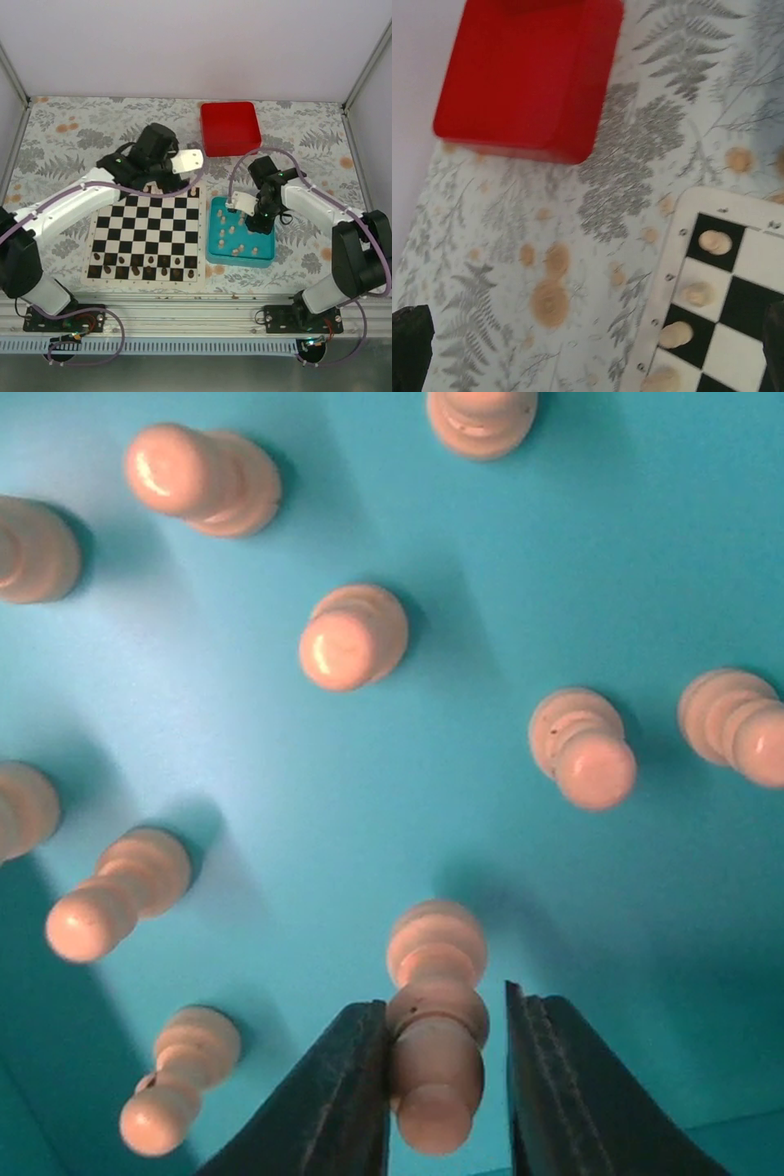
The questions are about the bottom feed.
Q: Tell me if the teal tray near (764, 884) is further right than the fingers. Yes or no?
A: yes
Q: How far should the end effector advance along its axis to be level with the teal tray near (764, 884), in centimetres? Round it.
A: ~4cm
